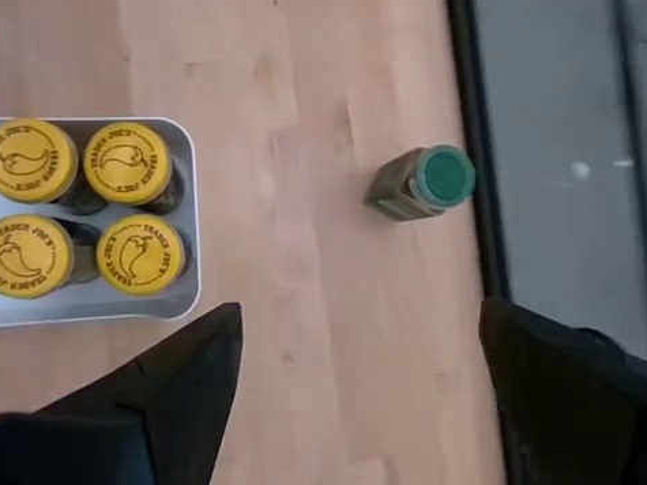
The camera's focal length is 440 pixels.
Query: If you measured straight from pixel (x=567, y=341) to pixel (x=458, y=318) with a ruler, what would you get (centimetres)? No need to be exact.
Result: about 36 cm
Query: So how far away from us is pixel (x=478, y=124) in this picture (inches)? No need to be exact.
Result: about 17 in
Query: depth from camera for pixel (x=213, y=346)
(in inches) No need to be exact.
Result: about 3 in
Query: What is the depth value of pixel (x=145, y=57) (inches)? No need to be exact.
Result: about 14 in
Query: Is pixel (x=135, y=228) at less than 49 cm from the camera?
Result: yes
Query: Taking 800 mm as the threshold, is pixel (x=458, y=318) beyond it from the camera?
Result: no
